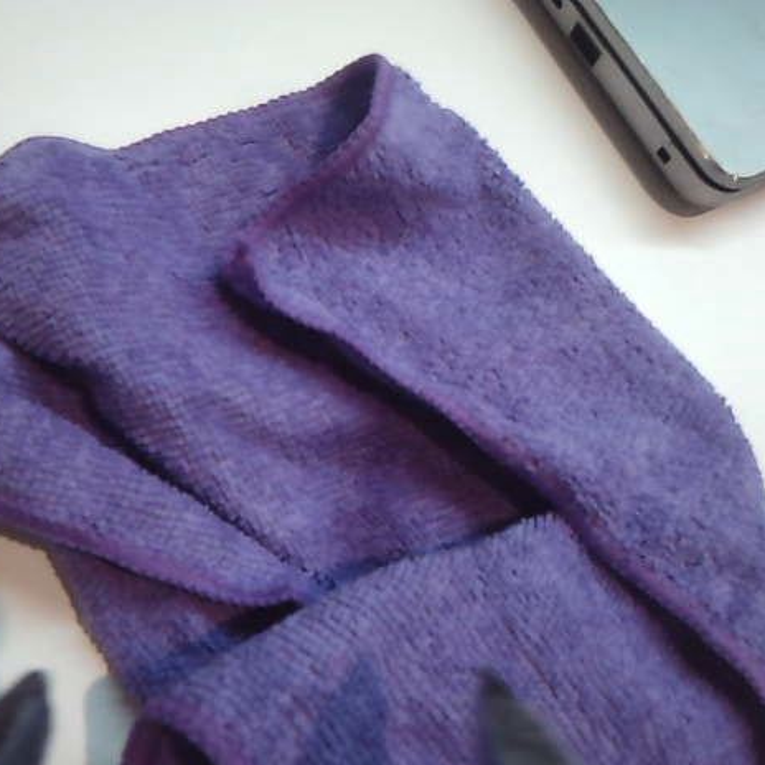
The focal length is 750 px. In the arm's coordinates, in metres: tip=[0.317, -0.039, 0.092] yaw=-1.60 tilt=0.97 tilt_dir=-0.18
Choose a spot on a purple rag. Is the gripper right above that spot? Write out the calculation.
Purple rag: at (337, 464)
Going straight down, the gripper lands at: (240, 707)
Error right in the picture ~ 0.021 m
Error up in the picture ~ 0.053 m
Picture right, in the arm's axes = (cos(yaw), sin(yaw)) = (cos(-1.60), sin(-1.60)) = (-0.029, -1.000)
Picture up, in the arm's axes = (-sin(yaw), cos(yaw)) = (1.000, -0.029)
Move = error right * picture right + error up * picture up = 0.021 * (-0.029, -1.000) + 0.053 * (1.000, -0.029) = (0.052, -0.023) m
New position = tip + move = (0.317, -0.039) + (0.052, -0.023) = (0.369, -0.062) m
Distance to move = sqrt(0.052**2 + (-0.023)**2) = 0.057 m
Lined up (within 0.02 m)? 0.057 >= 0.02, so no
